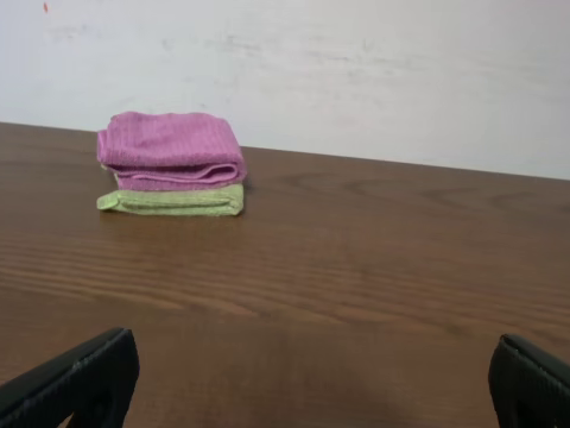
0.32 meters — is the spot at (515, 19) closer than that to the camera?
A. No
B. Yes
A
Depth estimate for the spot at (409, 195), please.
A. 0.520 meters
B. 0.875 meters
A
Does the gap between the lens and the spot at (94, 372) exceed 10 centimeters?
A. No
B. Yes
A
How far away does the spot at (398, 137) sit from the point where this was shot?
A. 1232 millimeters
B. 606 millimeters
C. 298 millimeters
B
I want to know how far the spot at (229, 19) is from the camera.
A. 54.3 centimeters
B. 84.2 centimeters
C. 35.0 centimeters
A
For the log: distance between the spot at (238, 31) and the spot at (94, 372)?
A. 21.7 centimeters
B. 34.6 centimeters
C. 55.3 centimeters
C
